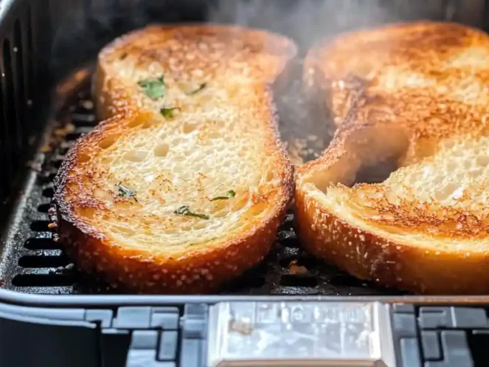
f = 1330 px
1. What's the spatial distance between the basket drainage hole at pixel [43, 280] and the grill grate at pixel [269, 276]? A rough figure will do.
About 3 inches.
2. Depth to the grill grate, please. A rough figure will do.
About 18 inches.
